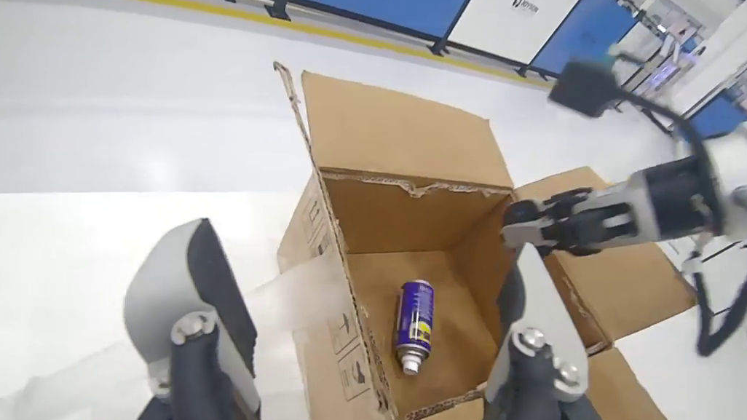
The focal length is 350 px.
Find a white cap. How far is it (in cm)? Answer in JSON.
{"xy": [412, 360], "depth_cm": 41.4}
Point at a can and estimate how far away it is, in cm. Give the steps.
Location: (415, 301)
Opposite edges: (411, 374), (417, 279)
Apparent size = √((417 - 411)² + (374 - 279)²) = 95 px
True size ≈ 11.8 cm
Depth = focal length · true size / apparent size = 350 · 11.8 / 95 = 43.5 cm
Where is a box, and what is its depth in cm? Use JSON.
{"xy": [408, 192], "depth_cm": 40.8}
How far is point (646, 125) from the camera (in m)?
5.45
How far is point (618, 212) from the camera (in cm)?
24.8
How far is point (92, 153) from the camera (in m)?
1.09
